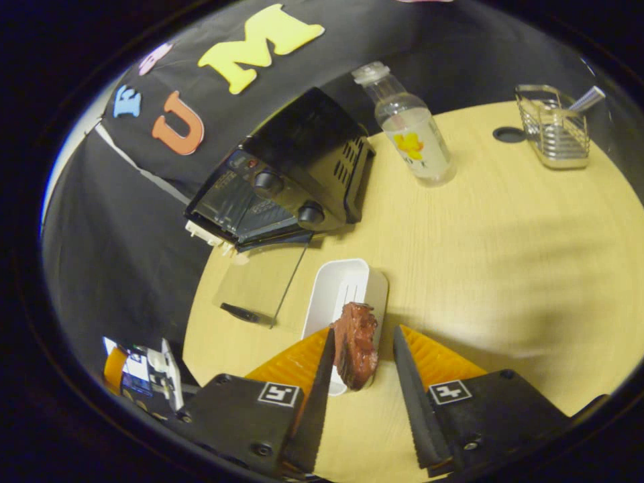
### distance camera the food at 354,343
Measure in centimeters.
10.5

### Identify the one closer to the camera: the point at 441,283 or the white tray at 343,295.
point at 441,283

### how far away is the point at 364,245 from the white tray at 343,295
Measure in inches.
3.2

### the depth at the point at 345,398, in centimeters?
16.7

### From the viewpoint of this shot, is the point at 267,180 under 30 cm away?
yes

